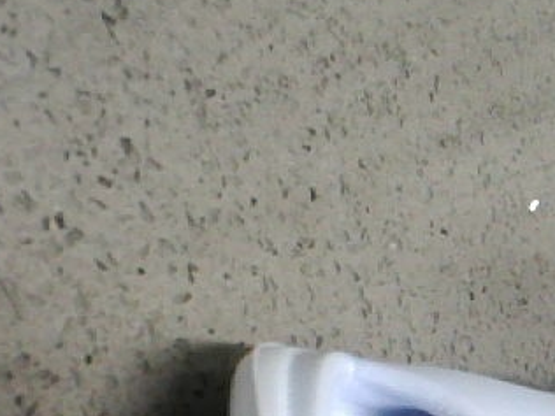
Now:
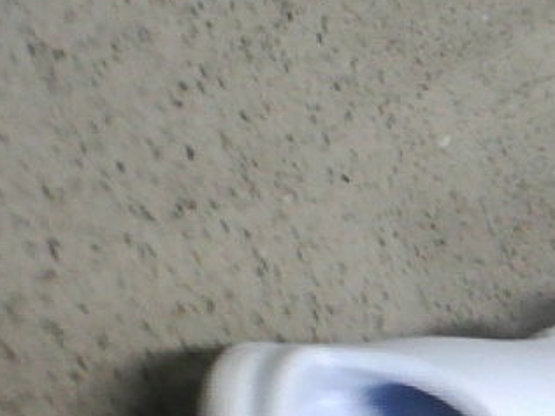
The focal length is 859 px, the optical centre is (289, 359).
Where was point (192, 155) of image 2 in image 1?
[315, 197]
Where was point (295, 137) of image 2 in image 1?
[404, 189]
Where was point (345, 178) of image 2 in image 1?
[444, 231]
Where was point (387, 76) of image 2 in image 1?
[486, 137]
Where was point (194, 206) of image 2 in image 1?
[312, 245]
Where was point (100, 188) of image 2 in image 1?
[236, 220]
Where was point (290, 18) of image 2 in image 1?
[407, 76]
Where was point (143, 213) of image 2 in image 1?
[269, 247]
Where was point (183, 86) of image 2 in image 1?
[312, 132]
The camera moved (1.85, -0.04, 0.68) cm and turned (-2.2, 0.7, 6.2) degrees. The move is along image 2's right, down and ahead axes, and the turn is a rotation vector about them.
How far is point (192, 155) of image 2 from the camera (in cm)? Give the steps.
Match in image 1: (315, 197)
Lens distortion: small
Without the rotation = (315, 197) rotated by (2.2, -0.7, -6.2) degrees = (285, 161)
Shift in x = 285 - 192 = 93 px
Pixels from centre = 285 - 289 = -4 px
Depth = (focal length × move right - pixels from centre × move ahead) / shift = (859 × 1.85 - (-4) × 0.68) / 93 = (1589.15 - (-2.72)) / 93 = 1591.87 / 93 = 17.1 cm
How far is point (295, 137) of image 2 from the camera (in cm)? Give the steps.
Match in image 1: (404, 189)
Lens distortion: small
Without the rotation = (404, 189) rotated by (2.2, -0.7, -6.2) degrees = (373, 144)
Shift in x = 373 - 295 = 78 px
Pixels from centre = 373 - 289 = 84 px
Depth = (focal length × move right - pixels from centre × move ahead) / shift = (859 × 1.85 - 84 × 0.68) / 78 = (1589.15 - 57.12) / 78 = 1532.03 / 78 = 19.6 cm
